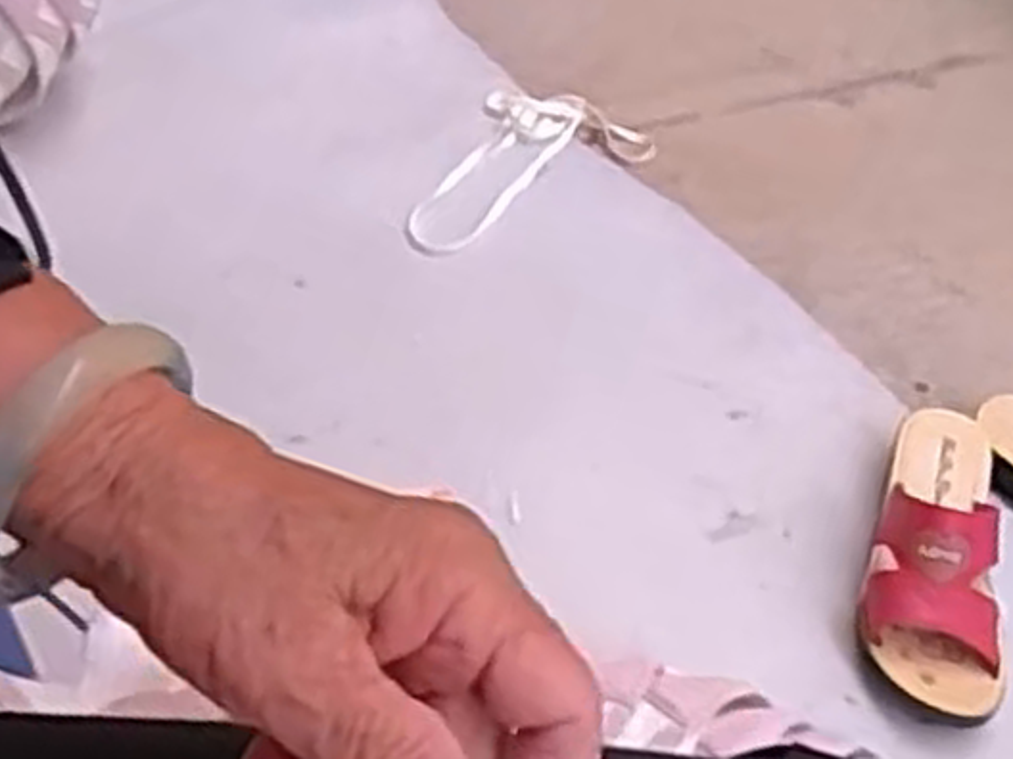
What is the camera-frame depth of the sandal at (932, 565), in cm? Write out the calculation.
Edges: (922, 408), (934, 712)
Physical size across the line of sight ≈ 19.2 cm
Apparent size = √((934 - 922)² + (712 - 408)²) = 304 px
Focal length ≈ 1420 px
Distance from the camera = focal length · physical size / apparent size = 1420 · 19.2 / 304 = 89.7 cm
